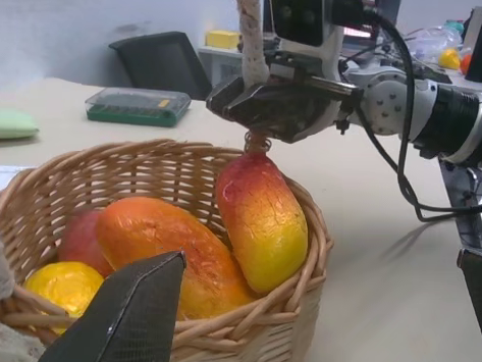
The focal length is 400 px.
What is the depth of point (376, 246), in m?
0.390
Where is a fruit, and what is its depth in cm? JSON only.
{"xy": [262, 214], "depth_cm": 22.3}
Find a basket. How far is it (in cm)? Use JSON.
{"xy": [234, 360], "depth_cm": 17.4}
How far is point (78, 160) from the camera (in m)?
0.270
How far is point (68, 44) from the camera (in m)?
0.833
